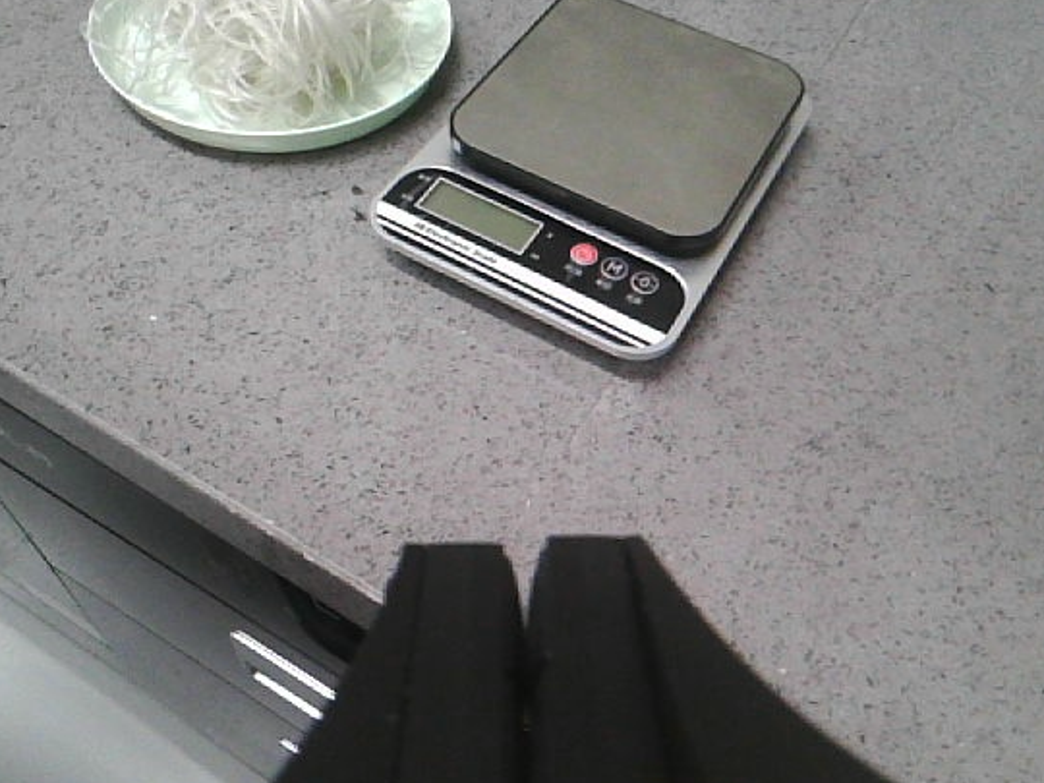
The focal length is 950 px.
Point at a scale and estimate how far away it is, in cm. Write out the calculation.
Location: (588, 190)
Edge pixels: (474, 89), (735, 240)
Size in the image = √((735 − 474)² + (240 − 89)²) = 302 px
Actual size ≈ 14.1 cm
Distance = focal length × actual size ÷ size in the image = 950 × 14.1 ÷ 302 = 44.4 cm
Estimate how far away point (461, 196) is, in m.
0.43
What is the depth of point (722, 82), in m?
0.47
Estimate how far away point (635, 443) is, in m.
0.38
